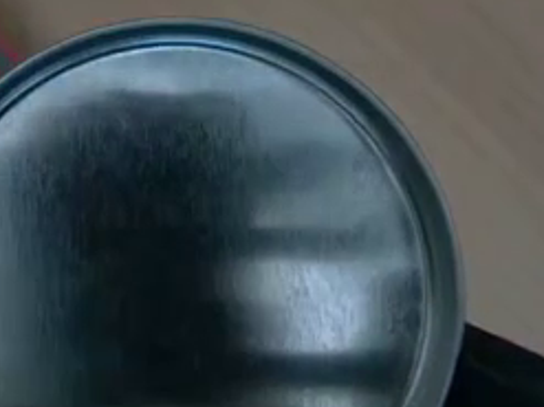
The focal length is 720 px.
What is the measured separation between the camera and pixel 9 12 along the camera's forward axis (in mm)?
196

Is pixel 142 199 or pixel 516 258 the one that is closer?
pixel 142 199

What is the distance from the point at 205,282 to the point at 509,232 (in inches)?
5.50

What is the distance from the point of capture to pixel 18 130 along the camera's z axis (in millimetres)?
82

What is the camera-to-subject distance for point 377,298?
0.280 ft

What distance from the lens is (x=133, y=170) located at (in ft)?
0.274

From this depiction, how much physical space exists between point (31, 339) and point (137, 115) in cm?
2.9

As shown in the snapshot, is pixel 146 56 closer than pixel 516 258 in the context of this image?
Yes

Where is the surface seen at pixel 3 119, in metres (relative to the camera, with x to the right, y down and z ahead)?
(-0.032, -0.010, 0.081)

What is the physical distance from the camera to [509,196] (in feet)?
0.676

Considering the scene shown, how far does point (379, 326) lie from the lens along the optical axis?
85 millimetres

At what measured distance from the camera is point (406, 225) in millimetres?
88

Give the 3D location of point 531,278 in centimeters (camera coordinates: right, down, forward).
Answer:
(6.5, 2.0, 20.4)

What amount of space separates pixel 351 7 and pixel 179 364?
14.9cm

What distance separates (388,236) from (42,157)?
0.136ft

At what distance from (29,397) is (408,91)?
0.153 m

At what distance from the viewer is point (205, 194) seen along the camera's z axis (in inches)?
3.33

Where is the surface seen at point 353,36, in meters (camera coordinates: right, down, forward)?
(0.021, -0.046, 0.206)

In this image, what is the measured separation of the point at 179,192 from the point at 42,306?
0.82 inches

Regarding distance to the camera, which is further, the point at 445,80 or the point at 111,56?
the point at 445,80

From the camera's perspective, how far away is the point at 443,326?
85mm
